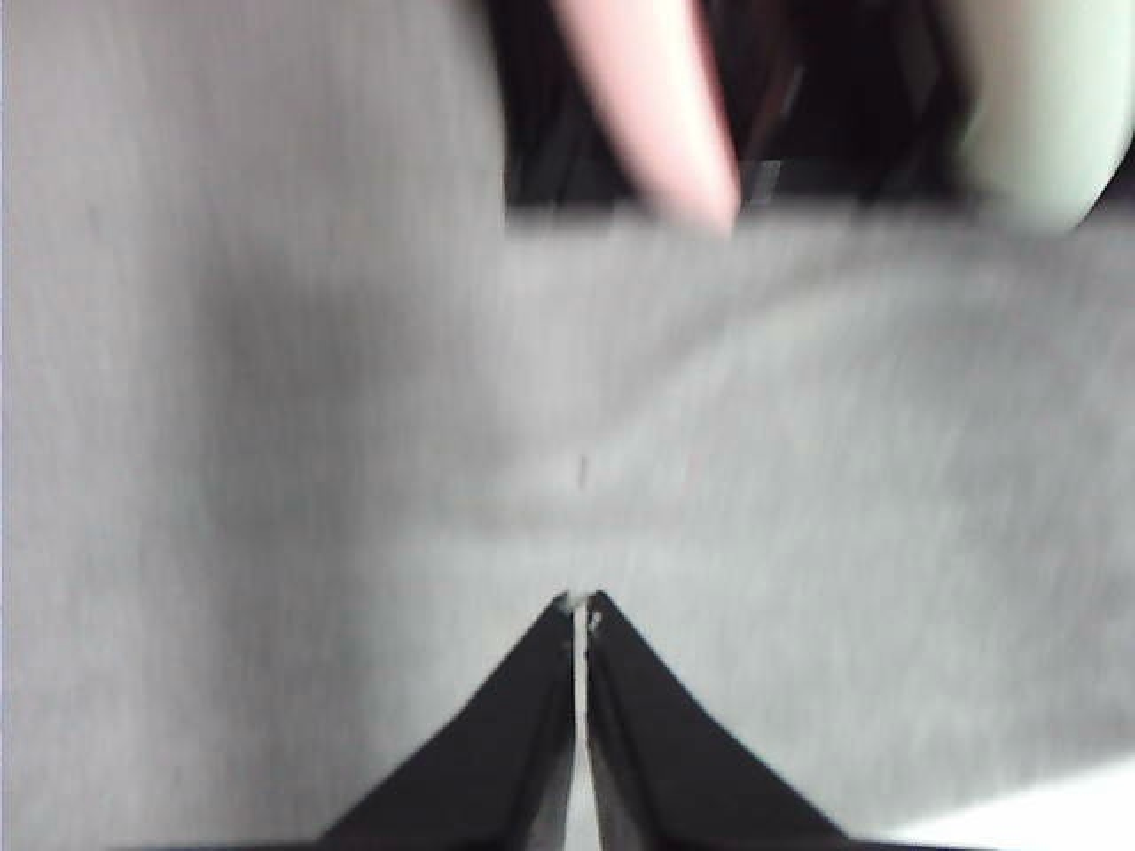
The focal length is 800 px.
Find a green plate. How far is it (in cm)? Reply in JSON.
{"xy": [1047, 107], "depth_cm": 24.7}
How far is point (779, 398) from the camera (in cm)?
32.6
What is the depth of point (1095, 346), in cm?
38.3
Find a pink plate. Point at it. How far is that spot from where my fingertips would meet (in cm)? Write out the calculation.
Where the fingertips would meet: at (587, 619), depth ≈ 12.3 cm
Pink plate: at (648, 98), depth ≈ 21.2 cm
Ahead = object depth − fingertip depth = 21.2 − 12.3 = 8.9 cm
Right of the fingertips ≈ 1.7 cm
Down from the fingertips ≈ -11.6 cm
Straight-line distance = √(ahead² + right² + down²) = √(8.9² + 1.7² + (-11.6)²) = 14.7 cm
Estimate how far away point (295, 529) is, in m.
0.260
